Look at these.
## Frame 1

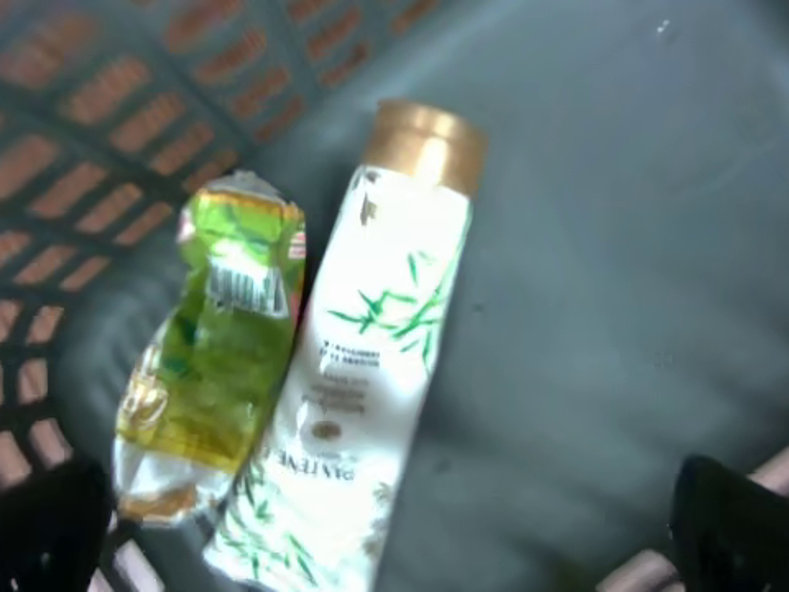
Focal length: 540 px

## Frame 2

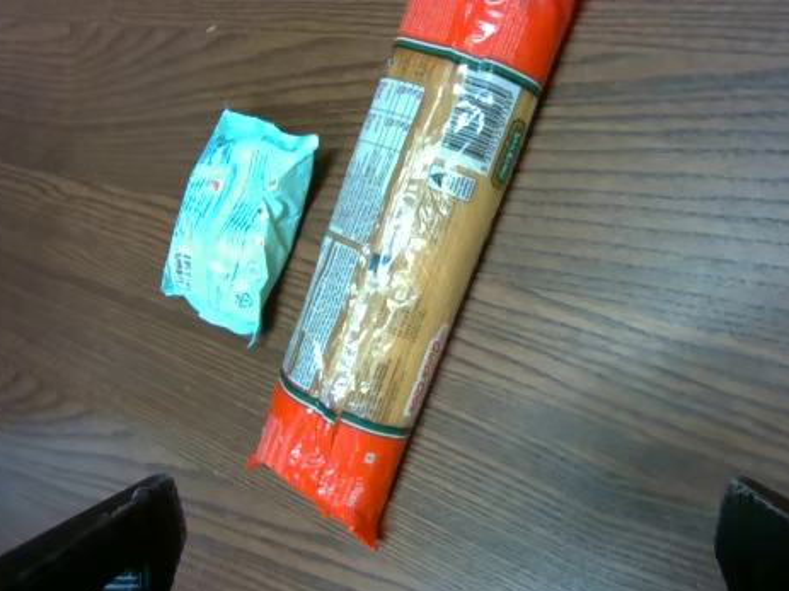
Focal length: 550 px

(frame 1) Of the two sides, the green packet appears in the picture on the left.
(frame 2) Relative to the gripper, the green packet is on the left.
